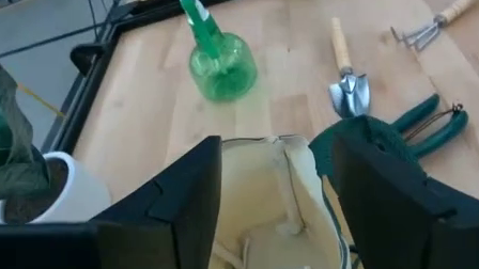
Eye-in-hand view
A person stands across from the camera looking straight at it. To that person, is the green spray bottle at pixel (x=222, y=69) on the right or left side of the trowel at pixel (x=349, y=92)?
right
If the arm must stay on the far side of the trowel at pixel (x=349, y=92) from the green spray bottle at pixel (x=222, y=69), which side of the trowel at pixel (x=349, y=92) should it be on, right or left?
right
